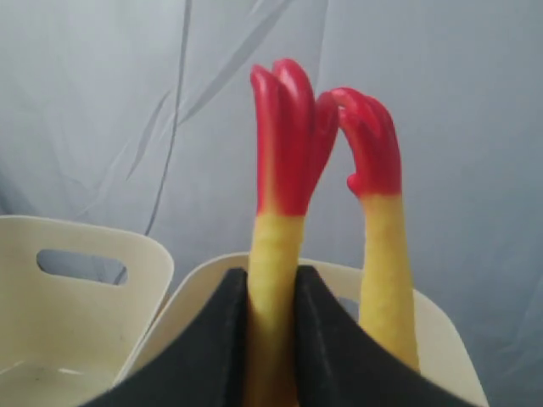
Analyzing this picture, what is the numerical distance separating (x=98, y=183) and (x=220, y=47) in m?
0.23

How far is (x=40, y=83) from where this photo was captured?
48.3cm

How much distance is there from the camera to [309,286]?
0.10 meters

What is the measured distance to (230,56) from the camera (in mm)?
402

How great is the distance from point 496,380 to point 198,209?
0.39 meters

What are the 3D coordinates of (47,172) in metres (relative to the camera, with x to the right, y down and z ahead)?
(-0.282, -0.017, 0.536)

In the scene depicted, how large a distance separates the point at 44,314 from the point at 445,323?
309 millimetres

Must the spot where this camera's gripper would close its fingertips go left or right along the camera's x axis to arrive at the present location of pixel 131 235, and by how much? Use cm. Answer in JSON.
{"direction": "left", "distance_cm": 10.2}

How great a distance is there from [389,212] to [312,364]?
6.0cm

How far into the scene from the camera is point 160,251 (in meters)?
0.30

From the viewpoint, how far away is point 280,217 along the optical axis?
0.10 m

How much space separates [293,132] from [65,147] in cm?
47.8

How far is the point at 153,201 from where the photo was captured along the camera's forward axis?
49.8cm

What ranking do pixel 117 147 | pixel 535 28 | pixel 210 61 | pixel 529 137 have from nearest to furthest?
pixel 535 28 < pixel 529 137 < pixel 210 61 < pixel 117 147

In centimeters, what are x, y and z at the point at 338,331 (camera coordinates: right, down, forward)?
(1.3, 2.8, 8.1)

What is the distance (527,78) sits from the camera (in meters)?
0.35

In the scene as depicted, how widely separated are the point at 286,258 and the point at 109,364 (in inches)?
12.81

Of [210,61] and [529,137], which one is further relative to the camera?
[210,61]

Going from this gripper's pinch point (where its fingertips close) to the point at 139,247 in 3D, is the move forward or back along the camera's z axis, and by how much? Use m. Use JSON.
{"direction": "forward", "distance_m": 0.190}

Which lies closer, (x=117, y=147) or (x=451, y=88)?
(x=451, y=88)

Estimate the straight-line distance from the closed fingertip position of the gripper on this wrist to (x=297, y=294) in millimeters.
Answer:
22

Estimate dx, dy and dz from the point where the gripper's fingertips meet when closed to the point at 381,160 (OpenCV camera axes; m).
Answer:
(0.034, -0.039, 0.004)

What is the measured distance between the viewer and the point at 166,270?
0.953 feet

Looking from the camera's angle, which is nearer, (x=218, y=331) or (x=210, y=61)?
(x=218, y=331)

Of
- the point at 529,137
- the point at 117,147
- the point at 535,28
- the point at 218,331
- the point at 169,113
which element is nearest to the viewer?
the point at 218,331

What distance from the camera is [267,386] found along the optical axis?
9.6 centimetres

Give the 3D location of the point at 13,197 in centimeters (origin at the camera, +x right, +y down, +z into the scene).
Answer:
(-35.5, 1.7, 58.5)
